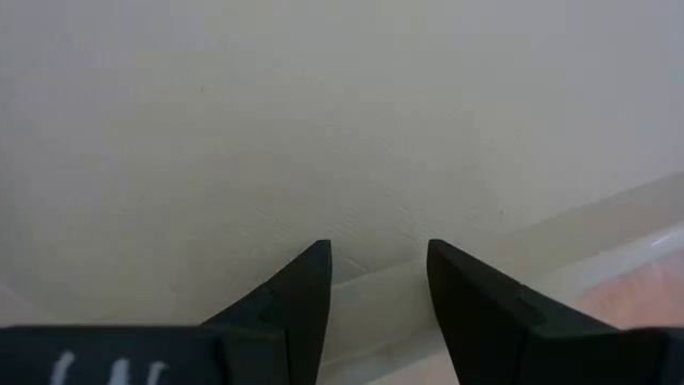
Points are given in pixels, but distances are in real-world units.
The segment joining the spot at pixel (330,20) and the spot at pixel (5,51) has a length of 8.7 cm.
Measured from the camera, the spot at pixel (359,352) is 10.9 cm away.
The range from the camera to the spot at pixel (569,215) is 13.5 cm.
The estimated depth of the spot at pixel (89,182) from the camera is 9.4 cm.
